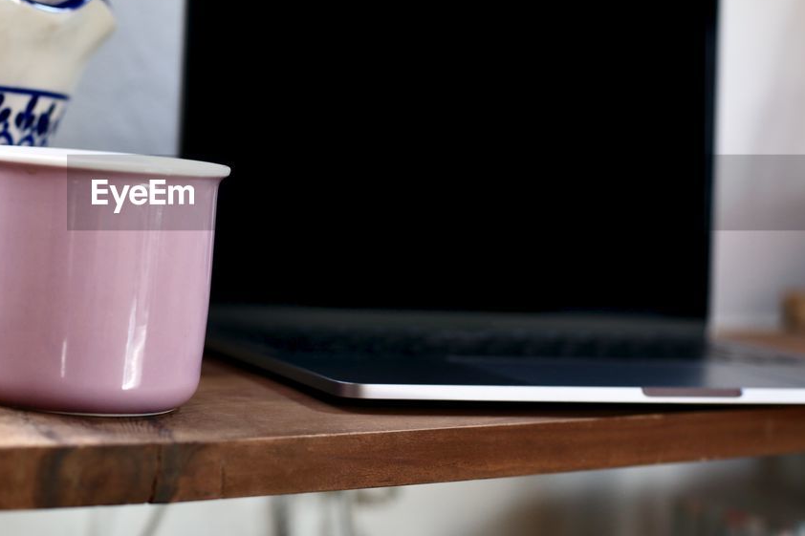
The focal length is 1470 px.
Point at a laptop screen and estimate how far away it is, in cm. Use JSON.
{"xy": [449, 115], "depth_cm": 75.1}
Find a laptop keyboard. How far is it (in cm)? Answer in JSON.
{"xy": [513, 344], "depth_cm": 69.0}
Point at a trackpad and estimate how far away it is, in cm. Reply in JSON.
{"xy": [635, 375], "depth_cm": 59.7}
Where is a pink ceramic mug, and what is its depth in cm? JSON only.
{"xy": [70, 277], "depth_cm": 47.6}
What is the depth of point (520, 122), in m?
0.766
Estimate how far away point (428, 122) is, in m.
0.747
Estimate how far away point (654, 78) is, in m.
0.794
